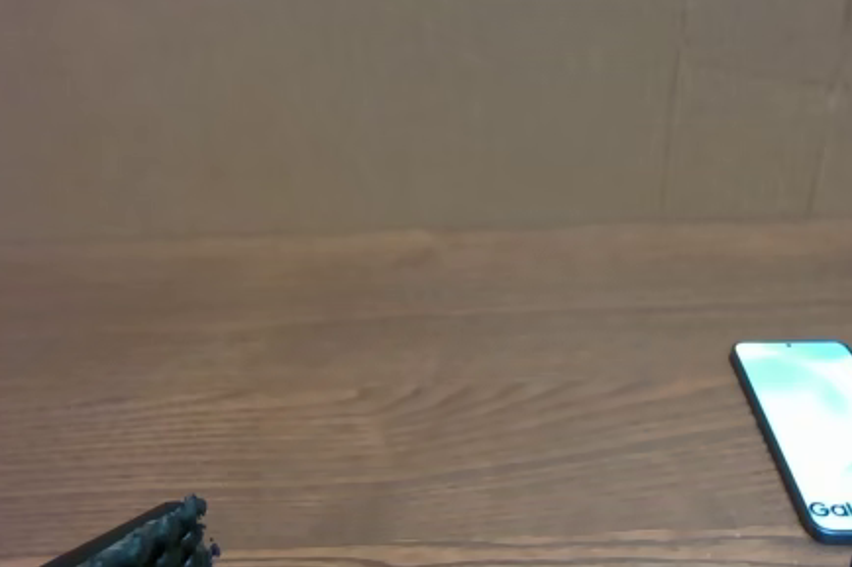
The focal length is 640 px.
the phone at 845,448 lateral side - right
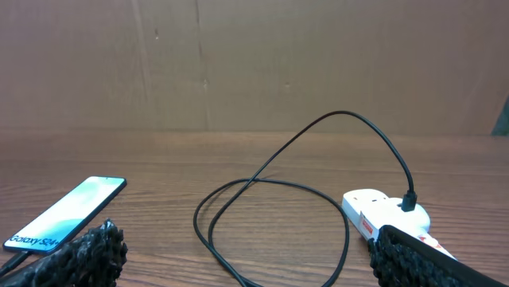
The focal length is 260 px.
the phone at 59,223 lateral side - left
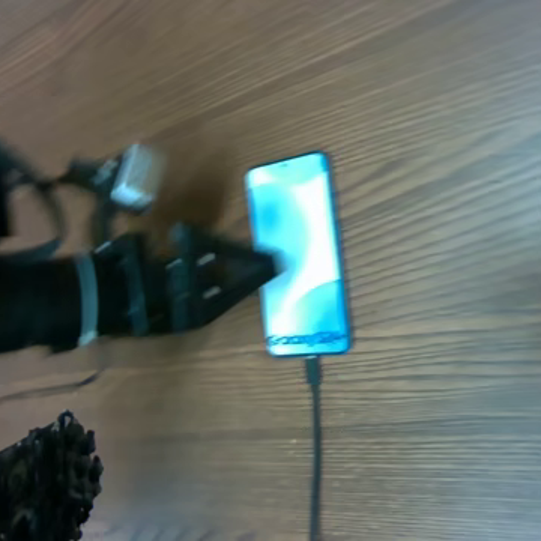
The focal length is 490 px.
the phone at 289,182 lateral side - left
